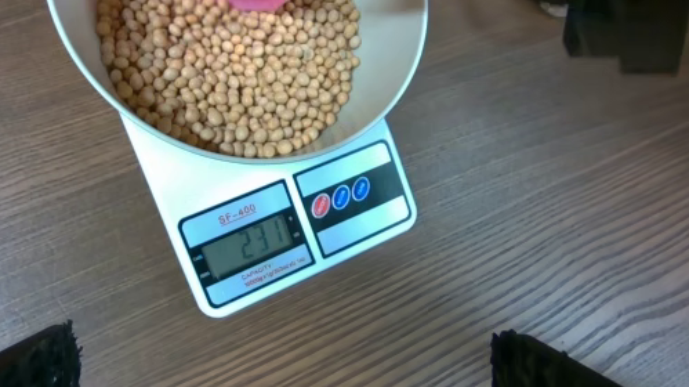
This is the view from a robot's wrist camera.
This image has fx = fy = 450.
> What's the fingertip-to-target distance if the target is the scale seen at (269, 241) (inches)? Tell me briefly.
The scale seen at (269, 241) lies roughly 6.8 inches from the fingertips.
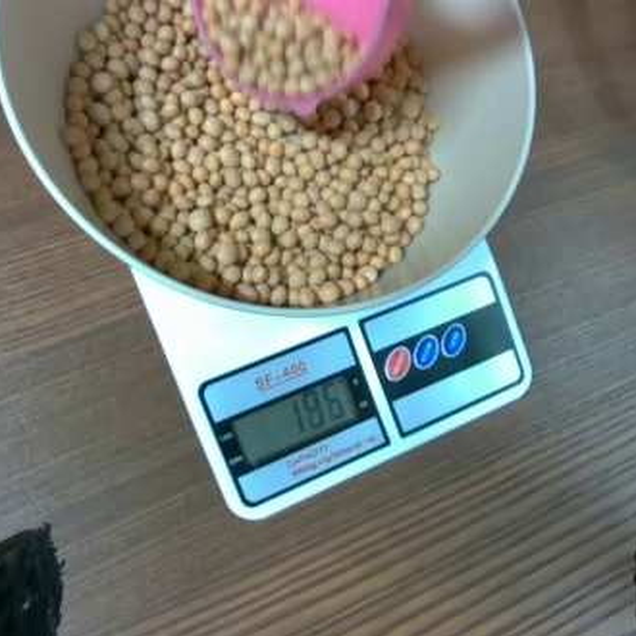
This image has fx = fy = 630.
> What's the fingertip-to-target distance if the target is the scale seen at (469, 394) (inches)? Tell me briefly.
The scale seen at (469, 394) lies roughly 7.8 inches from the fingertips.
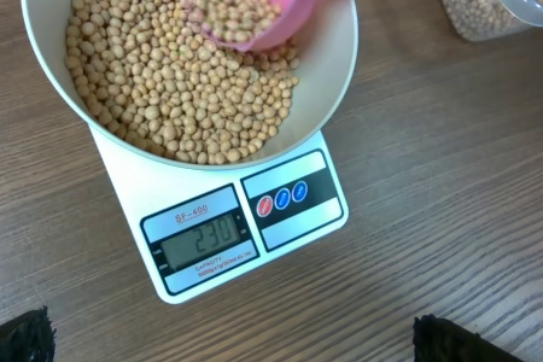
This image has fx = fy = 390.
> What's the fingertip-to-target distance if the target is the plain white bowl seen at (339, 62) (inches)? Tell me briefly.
The plain white bowl seen at (339, 62) lies roughly 6.8 inches from the fingertips.
